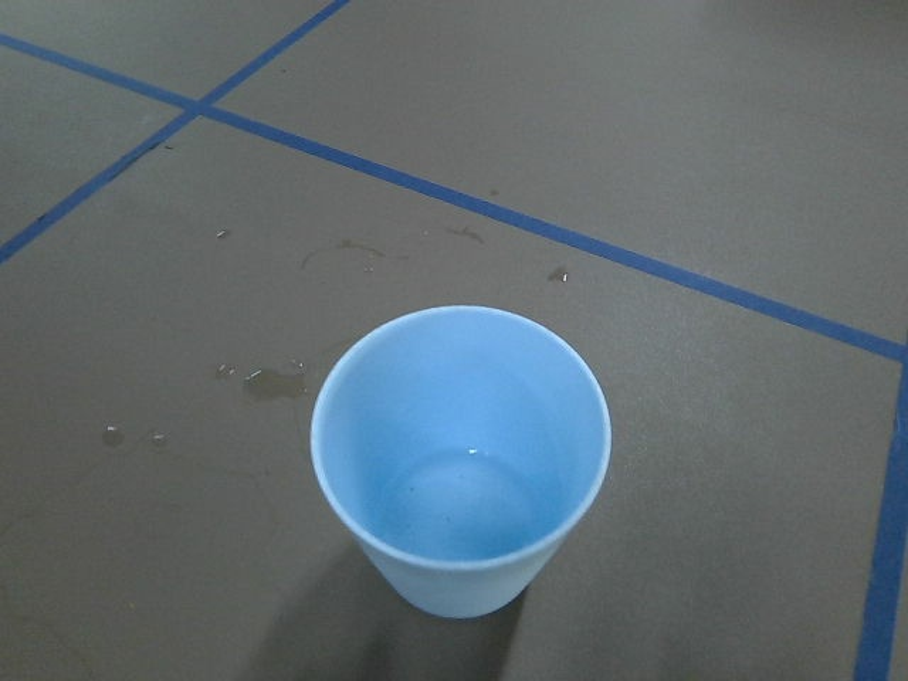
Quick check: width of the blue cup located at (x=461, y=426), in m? 0.081 m
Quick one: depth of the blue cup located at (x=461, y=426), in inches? 9.1 in
